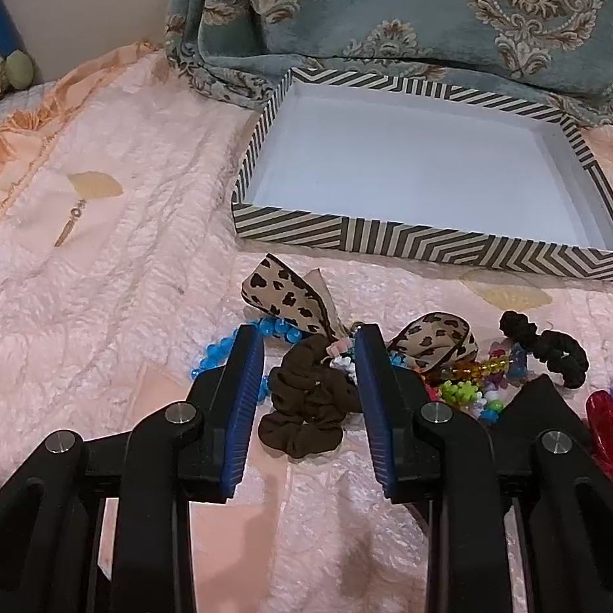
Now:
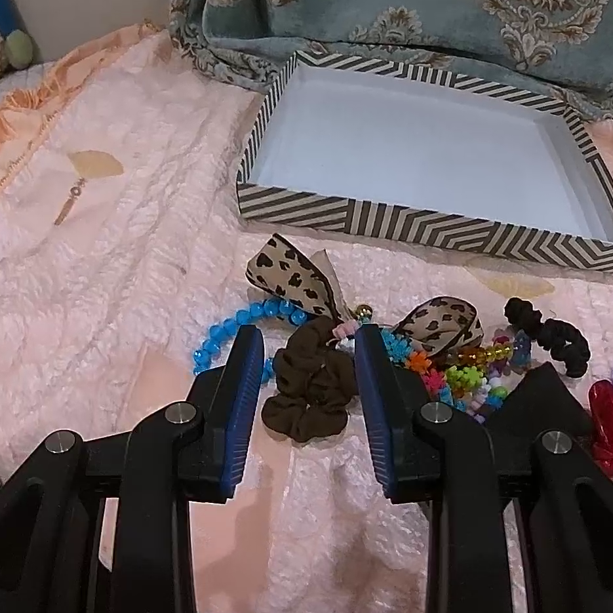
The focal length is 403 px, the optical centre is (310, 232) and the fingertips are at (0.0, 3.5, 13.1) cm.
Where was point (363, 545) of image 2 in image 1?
[360, 558]
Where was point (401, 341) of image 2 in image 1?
[395, 358]
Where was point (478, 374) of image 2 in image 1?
[473, 388]
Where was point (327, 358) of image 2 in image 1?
[321, 375]
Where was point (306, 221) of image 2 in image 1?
[301, 240]
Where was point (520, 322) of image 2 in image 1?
[516, 335]
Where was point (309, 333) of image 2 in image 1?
[303, 351]
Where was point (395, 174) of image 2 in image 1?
[391, 189]
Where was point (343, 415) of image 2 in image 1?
[339, 431]
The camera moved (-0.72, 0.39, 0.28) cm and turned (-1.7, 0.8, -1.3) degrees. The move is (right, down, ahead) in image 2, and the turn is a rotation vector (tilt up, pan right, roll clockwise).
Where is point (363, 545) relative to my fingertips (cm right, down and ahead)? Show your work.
In image 1: (360, 558)
Lens distortion: too large to triangulate
Depth by eye ≈ 15.1 cm
Right of the camera ≈ 2.6 cm
Down from the camera ≈ 15.2 cm
Offset = (right, down, depth) − fingertips = (2.6, 15.2, 15.1) − (0.0, 3.5, 13.1) = (2.6, 11.7, 2.0) cm
Between the fingers? no
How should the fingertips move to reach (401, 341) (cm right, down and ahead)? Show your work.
In image 1: (395, 358)
Lens distortion: small
Corrected for the turn = (395, 358) rotated by (1.7, -0.8, 1.3) degrees = (386, 346)
Disparity in x = 386 − 401 = -15 px
Pixels from centre = 386 − 310 = 76 px
Depth = (focal length × move right − pixels from centre × move ahead) / disparity = (403 × (-0.72) − 76 × 0.28) / (-15) = (-290.16 − 21.28) / (-15) = -311.44 / (-15) = 20.8 cm
Right of the camera ≈ 4.9 cm
Down from the camera ≈ 5.9 cm
Offset = (right, down, depth) − fingertips = (4.9, 5.9, 20.8) − (0.0, 3.5, 13.1) = (4.9, 2.4, 7.7) cm
Between the fingers? no
